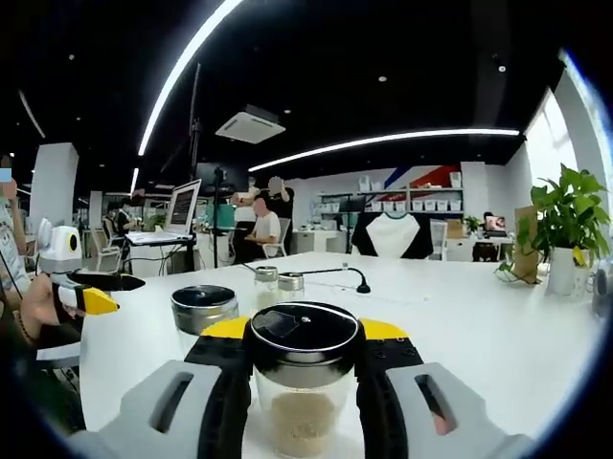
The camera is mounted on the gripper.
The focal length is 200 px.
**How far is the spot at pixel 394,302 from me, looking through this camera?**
approx. 40.7 centimeters

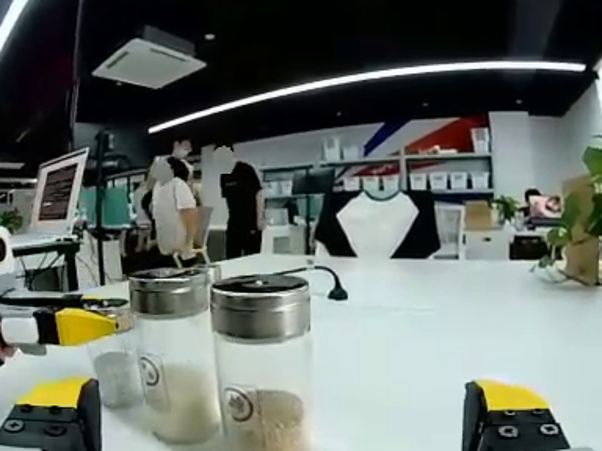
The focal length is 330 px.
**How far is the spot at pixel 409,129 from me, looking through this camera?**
approx. 488.5 centimeters

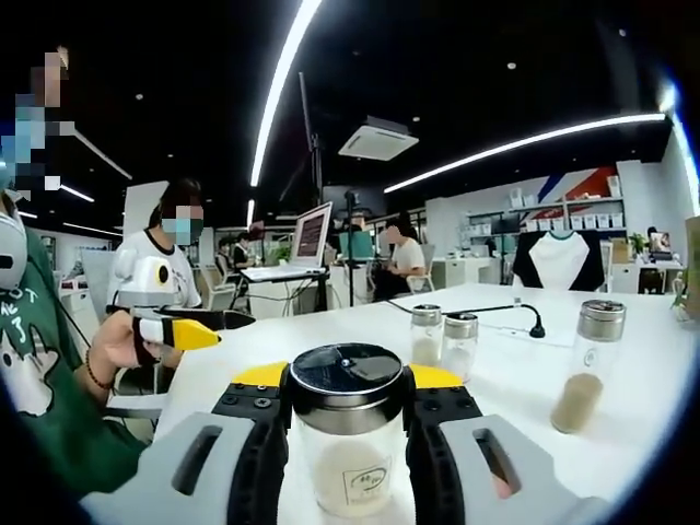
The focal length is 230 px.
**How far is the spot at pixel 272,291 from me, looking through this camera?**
approx. 194.9 centimeters

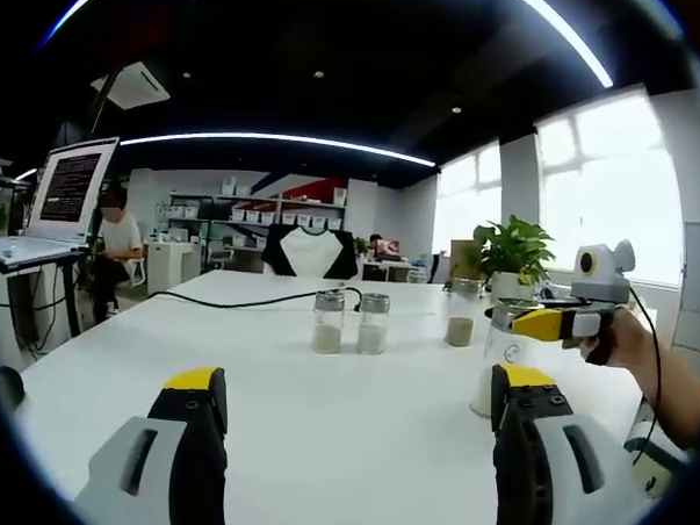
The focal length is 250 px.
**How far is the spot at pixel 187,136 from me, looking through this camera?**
approx. 300.7 centimeters

